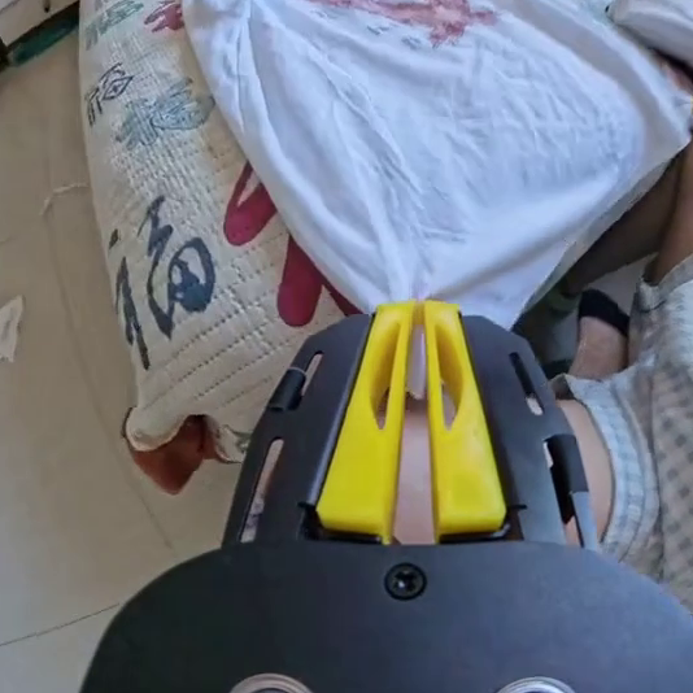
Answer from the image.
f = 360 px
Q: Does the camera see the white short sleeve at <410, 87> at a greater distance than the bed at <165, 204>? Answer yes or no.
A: Yes
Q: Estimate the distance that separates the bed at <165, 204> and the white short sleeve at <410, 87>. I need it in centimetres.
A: Estimated: 20.8 cm.
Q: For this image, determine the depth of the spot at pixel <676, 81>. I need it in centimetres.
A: The spot at pixel <676, 81> sits about 31.7 cm away.
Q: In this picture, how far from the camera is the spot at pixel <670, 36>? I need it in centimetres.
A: It's roughly 28.7 cm from the lens.
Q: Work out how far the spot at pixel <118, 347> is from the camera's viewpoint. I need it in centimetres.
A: Maybe 67.3 cm.
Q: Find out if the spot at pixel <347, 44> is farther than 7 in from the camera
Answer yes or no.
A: Yes
